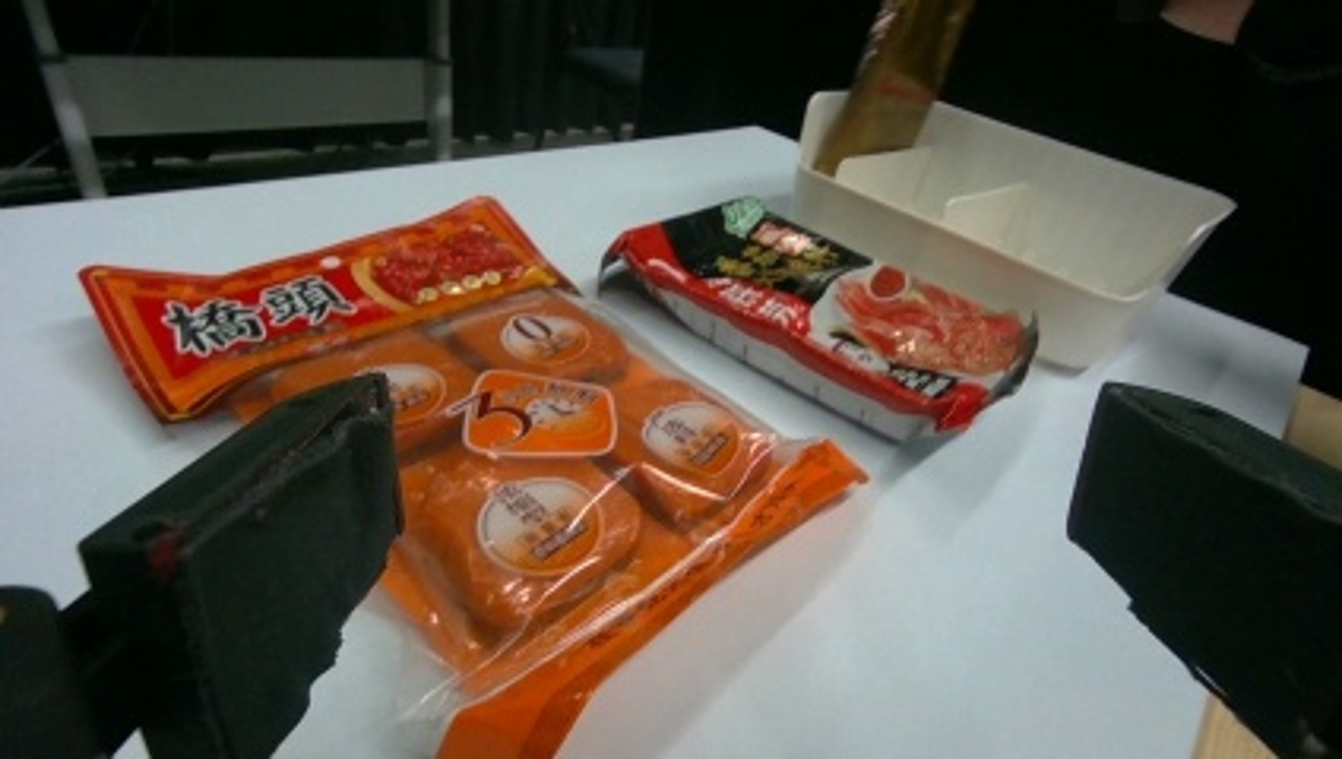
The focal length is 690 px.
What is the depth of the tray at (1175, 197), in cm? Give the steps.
Actual size ≈ 21.8 cm
Opposite edges: (799, 170), (1167, 289)
Size in pixels = √((1167 - 799)² + (289 - 170)²) = 387 px
Distance = focal length × actual size / size in pixels = 690 × 21.8 / 387 = 38.9 cm
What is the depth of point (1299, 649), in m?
0.06
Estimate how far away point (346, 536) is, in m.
0.07
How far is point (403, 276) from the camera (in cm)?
32.1
